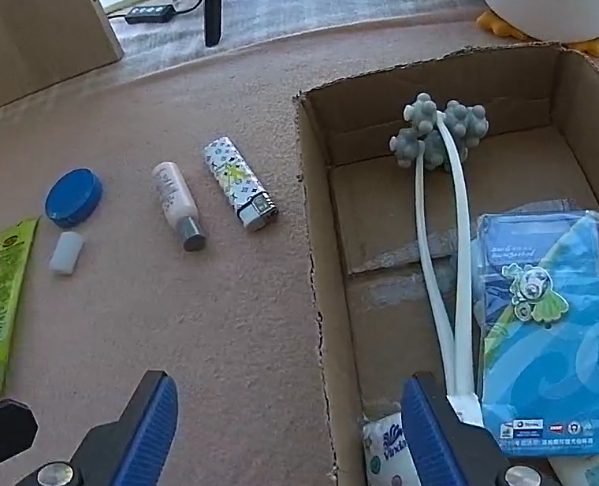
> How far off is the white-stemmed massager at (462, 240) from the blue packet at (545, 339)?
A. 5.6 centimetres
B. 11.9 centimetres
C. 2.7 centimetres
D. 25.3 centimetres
A
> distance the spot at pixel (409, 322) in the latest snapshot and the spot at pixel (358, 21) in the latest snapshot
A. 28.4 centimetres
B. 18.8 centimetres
A
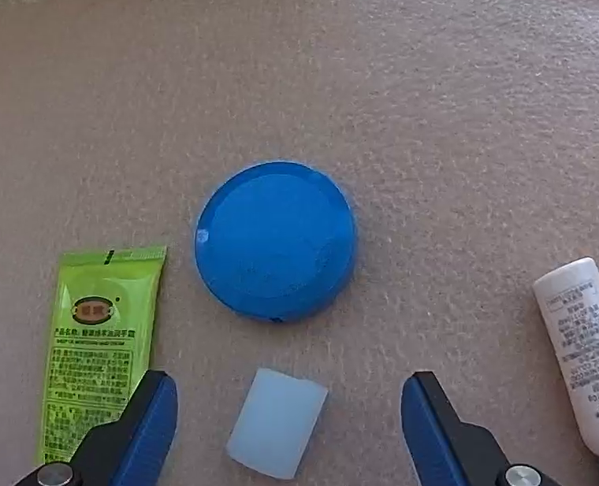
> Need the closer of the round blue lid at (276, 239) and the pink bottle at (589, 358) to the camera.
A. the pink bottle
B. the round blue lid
A
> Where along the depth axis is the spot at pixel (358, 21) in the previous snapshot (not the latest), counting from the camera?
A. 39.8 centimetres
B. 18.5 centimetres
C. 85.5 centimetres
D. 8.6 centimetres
A
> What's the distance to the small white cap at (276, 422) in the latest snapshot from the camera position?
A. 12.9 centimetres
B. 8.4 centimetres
A
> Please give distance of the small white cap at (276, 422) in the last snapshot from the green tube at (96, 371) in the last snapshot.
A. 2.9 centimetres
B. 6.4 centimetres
B
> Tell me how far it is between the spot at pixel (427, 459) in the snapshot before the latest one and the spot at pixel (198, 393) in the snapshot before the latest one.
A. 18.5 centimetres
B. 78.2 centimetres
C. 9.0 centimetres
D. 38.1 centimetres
A
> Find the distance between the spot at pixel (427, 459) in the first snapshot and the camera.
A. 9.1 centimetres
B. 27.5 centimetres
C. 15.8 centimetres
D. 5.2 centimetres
A
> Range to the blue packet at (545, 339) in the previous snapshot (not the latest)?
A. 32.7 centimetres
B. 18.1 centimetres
B
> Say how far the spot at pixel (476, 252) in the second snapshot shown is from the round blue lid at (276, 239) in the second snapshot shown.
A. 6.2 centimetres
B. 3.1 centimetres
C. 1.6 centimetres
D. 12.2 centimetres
A
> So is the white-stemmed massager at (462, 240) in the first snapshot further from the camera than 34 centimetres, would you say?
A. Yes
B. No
B
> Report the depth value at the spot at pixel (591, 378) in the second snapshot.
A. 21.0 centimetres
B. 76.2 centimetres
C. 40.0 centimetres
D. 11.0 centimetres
D
